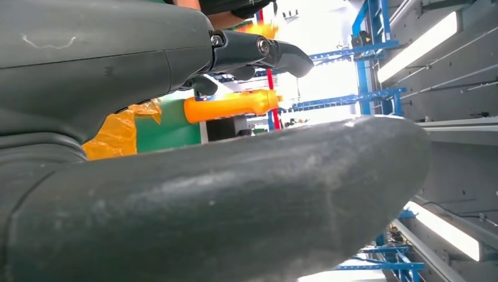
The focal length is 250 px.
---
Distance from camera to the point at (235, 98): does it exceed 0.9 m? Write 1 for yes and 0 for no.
0
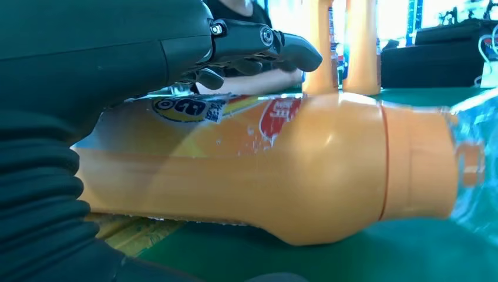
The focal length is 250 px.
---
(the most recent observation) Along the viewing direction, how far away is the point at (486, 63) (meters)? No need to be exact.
0.50 m
